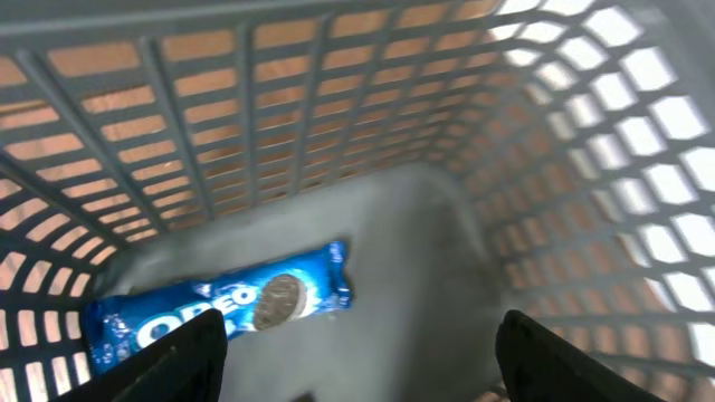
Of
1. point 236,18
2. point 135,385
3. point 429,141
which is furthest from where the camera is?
point 429,141

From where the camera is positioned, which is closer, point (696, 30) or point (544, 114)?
point (696, 30)

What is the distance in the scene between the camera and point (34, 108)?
0.447ft

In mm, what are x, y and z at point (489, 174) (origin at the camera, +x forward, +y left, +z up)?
(362, -130, 27)

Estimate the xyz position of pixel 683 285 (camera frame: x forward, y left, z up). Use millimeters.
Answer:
(240, -216, -56)

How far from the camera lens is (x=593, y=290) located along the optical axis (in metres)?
0.30

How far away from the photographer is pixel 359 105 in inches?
9.47

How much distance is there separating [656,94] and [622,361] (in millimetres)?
196

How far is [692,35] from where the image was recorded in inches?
8.00

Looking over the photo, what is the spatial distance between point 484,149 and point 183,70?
0.924 ft

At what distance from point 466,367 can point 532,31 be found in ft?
0.96

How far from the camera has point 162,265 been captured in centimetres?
29.8

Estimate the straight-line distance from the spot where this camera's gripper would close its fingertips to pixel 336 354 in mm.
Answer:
243

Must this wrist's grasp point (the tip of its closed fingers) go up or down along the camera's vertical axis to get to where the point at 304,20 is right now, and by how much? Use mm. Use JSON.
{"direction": "up", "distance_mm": 112}

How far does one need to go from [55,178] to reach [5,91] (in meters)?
0.06

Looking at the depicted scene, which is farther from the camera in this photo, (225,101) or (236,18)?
(225,101)

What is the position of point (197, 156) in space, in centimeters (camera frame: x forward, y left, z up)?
(21.3, 9.6, 2.6)

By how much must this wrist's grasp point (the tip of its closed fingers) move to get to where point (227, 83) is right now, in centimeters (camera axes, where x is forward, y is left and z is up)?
(7.4, 6.1, 8.9)

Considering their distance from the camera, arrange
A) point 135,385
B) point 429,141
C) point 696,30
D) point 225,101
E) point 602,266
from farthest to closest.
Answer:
point 429,141
point 602,266
point 696,30
point 225,101
point 135,385

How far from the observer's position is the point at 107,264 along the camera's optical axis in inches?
10.84

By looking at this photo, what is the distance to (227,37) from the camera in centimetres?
14.6

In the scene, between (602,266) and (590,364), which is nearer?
(590,364)

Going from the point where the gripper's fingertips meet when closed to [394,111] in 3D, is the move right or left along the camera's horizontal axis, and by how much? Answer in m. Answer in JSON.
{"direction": "right", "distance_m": 0.027}

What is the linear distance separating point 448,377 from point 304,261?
0.572ft

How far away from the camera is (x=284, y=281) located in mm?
294

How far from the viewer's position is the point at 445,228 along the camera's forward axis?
384 millimetres

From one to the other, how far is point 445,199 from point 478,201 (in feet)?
0.12
